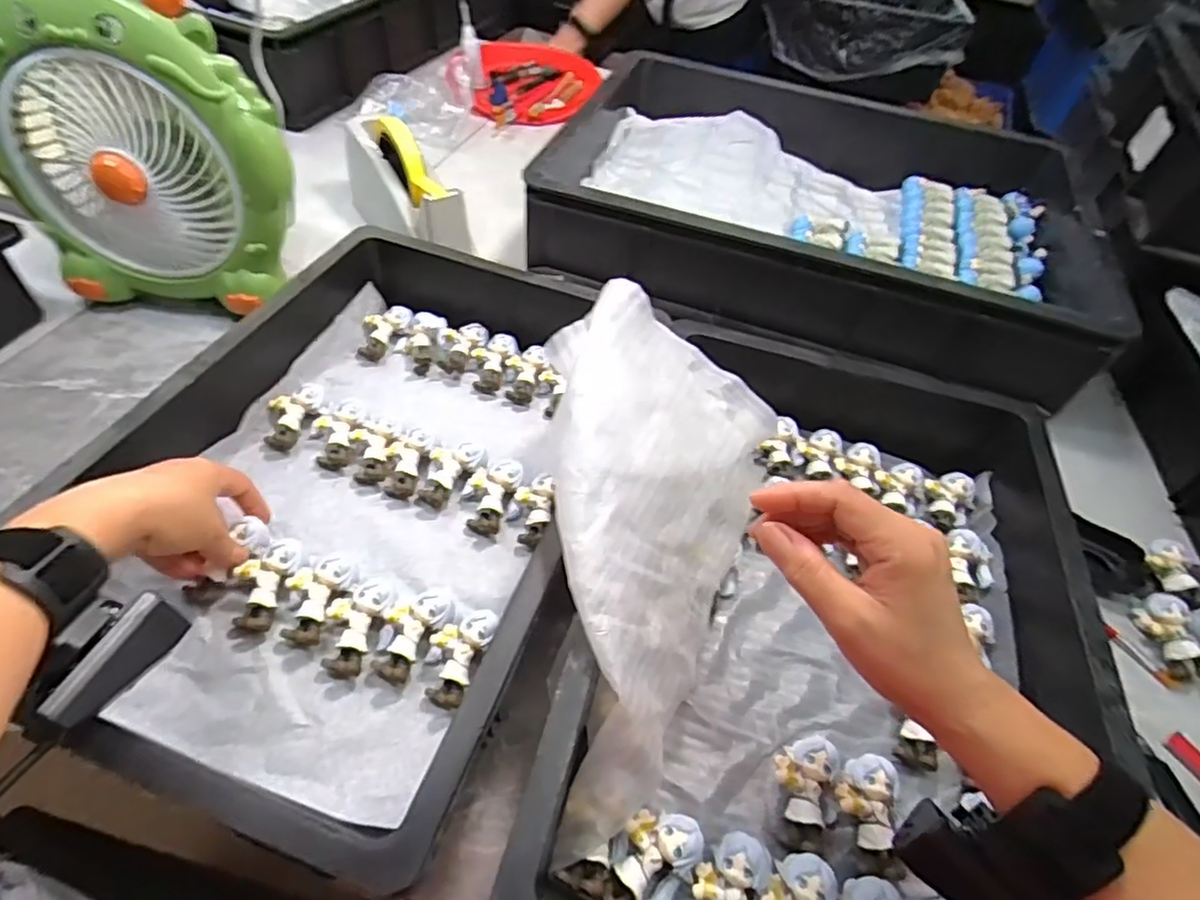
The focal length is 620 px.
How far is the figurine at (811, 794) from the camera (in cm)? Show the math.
Opposite edges: (808, 735), (808, 851)
Physical span ≈ 7.2 cm
Apparent span = 851 − 735 = 116 px
Depth = focal length × physical span ÷ apparent span = 620 × 7.2 ÷ 116 = 38.5 cm
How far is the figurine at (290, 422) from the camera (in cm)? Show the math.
Opposite edges: (317, 384), (269, 448)
Physical span ≈ 6.7 cm
Apparent span = √((317 − 269)² + (448 − 384)²) = 80 px
Depth = focal length × physical span ÷ apparent span = 620 × 6.7 ÷ 80 = 51.9 cm
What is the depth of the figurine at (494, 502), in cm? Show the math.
Opposite edges: (508, 458), (474, 533)
Physical span ≈ 6.6 cm
Apparent span = √((508 − 474)² + (533 − 458)²) = 82 px
Depth = focal length × physical span ÷ apparent span = 620 × 6.6 ÷ 82 = 49.9 cm
